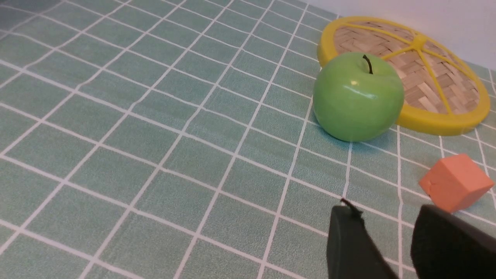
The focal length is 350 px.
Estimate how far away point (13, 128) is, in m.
0.25
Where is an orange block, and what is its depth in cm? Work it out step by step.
Pixel: (455, 182)
Edges: (435, 163), (473, 202)
Apparent size = sqrt((473 - 435)**2 + (202 - 163)**2) = 54 px
Physical size ~ 4.5 cm
Distance from the camera = focal length * physical size / apparent size = 350 * 4.5 / 54 = 29.2 cm
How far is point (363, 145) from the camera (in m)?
0.34
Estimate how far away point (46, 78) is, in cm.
29.0
